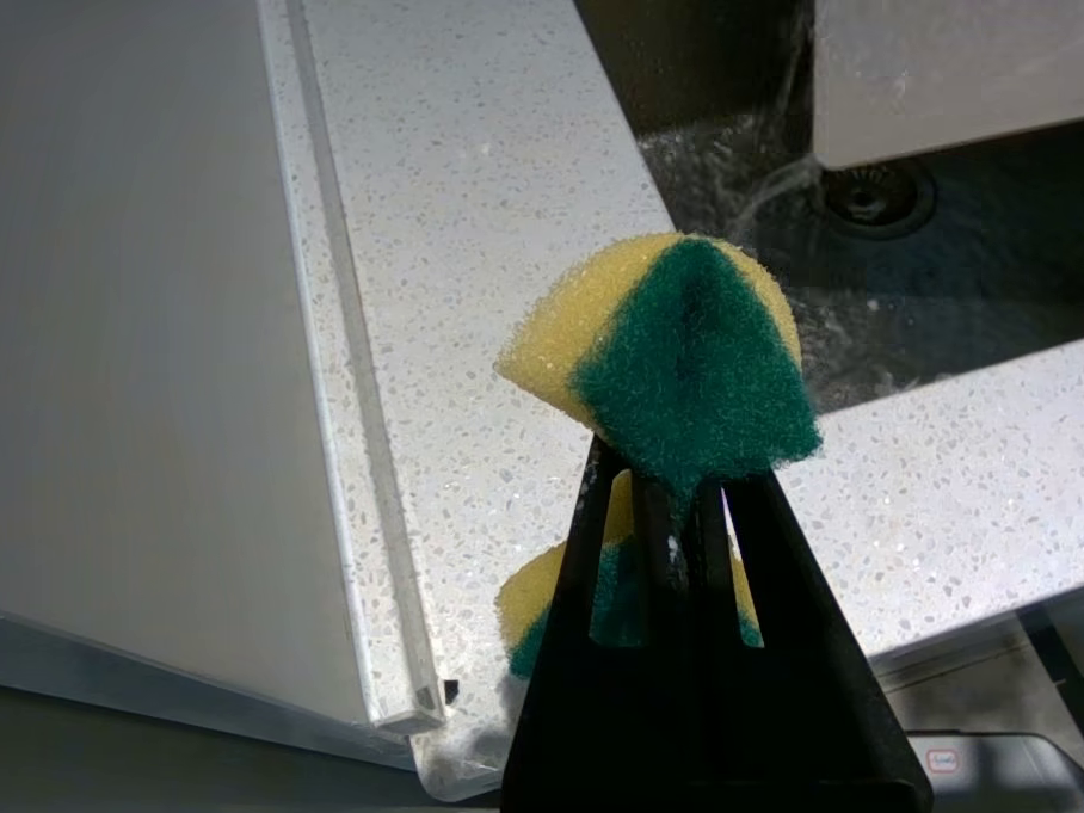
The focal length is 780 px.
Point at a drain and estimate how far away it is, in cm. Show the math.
Pixel: (878, 195)
Edges: (824, 210), (935, 192)
Size in pixels = √((935 − 824)² + (210 − 192)²) = 112 px
Physical size ≈ 10.2 cm
Distance from the camera = focal length × physical size ÷ size in pixels = 780 × 10.2 ÷ 112 = 71.0 cm
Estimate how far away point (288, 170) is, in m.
0.394
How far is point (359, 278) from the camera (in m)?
0.373
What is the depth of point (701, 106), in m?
0.689
